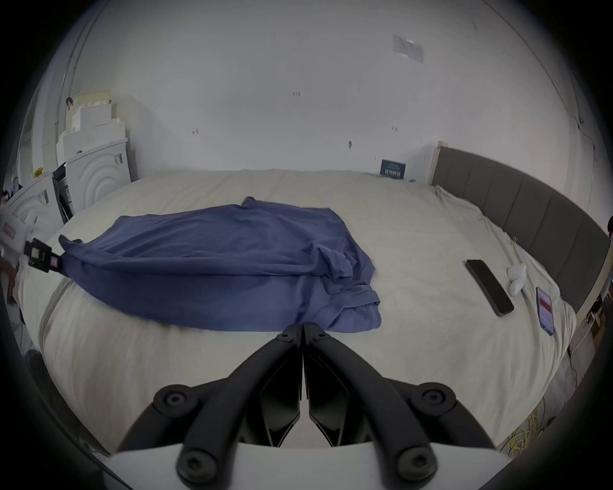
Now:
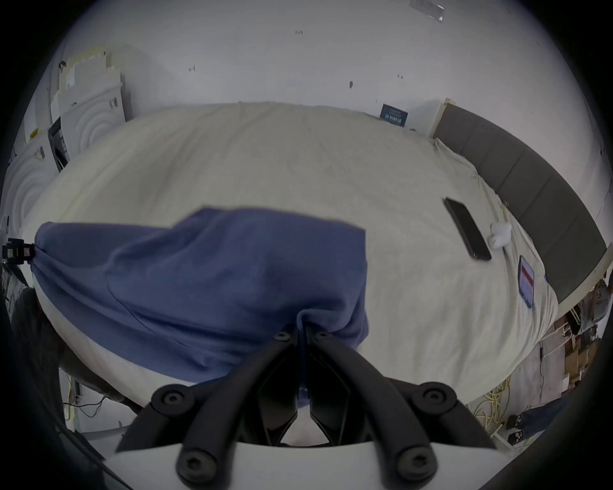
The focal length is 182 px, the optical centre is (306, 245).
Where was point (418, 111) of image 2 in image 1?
[414, 160]
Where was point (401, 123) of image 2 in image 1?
[401, 176]
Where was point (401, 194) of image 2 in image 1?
[431, 275]
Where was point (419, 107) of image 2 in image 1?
[415, 156]
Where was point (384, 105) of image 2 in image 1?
[383, 161]
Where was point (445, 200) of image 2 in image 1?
[466, 263]
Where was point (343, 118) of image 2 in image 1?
[350, 185]
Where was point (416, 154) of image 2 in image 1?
[428, 214]
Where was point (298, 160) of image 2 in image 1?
hidden
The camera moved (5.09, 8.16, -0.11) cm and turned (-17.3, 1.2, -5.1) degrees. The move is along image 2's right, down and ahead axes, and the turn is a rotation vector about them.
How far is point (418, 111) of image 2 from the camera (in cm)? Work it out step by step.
In image 1: (414, 160)
Lens distortion: too large to triangulate
Depth by eye ≈ 81.3 cm
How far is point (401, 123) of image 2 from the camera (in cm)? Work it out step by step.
In image 1: (401, 176)
Lens distortion: too large to triangulate
Depth by eye ≈ 90.1 cm
